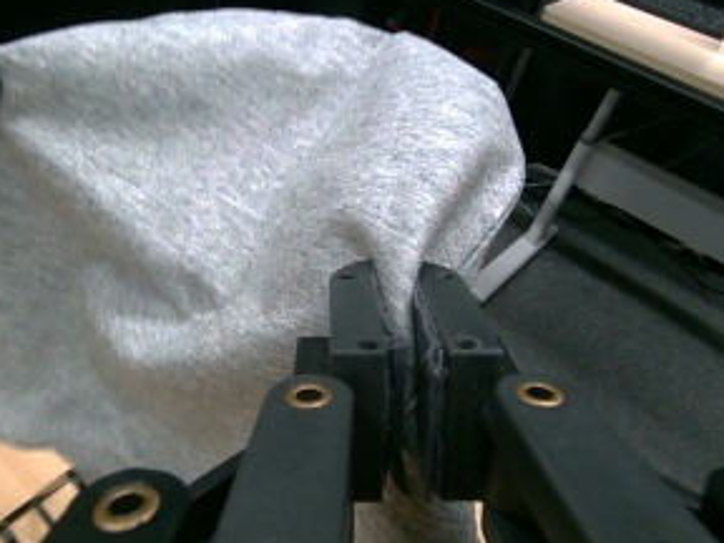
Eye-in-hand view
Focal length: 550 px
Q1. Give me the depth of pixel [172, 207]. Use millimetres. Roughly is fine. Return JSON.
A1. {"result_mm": 168}

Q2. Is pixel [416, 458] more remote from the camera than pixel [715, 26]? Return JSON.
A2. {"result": false}

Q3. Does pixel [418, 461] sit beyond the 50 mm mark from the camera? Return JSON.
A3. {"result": true}

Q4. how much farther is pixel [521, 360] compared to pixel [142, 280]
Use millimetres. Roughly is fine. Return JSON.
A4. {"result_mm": 1198}

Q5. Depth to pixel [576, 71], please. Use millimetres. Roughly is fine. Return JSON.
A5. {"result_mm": 899}

